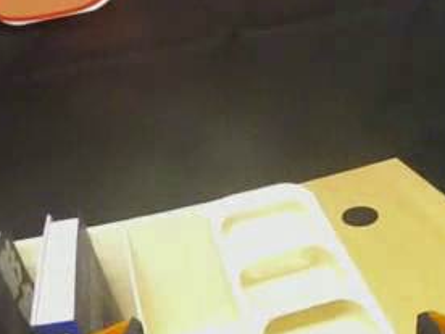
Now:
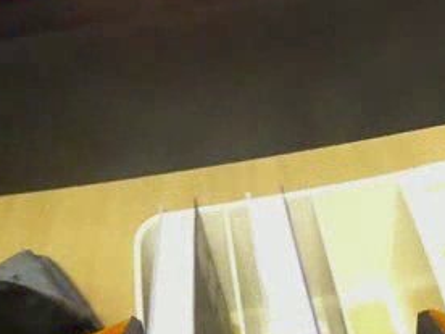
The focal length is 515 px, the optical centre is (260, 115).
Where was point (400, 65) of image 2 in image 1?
[237, 120]
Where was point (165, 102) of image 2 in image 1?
[19, 165]
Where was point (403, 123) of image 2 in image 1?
[254, 179]
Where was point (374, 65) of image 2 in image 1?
[211, 121]
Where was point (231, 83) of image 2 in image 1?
[76, 144]
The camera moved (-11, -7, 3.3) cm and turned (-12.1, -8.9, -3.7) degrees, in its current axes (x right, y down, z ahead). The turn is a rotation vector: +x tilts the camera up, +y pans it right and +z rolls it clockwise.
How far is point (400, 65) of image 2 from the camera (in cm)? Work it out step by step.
Match in image 1: (237, 120)
Lens distortion: too large to triangulate
Depth by eye ~ 71.4 cm
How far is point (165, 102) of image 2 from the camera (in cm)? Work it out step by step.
Match in image 1: (19, 165)
Lens distortion: too large to triangulate
Depth by eye ~ 72.0 cm
